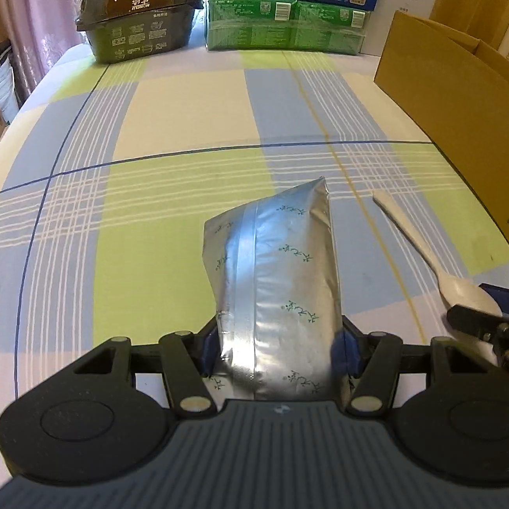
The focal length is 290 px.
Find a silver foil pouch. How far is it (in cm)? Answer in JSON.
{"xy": [283, 274], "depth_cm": 13.1}
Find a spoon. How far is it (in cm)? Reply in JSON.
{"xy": [417, 235], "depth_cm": 23.0}
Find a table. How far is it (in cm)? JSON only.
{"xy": [170, 116], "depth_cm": 27.5}
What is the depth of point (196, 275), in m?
0.189
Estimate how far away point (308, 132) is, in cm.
28.6
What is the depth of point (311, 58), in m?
0.398
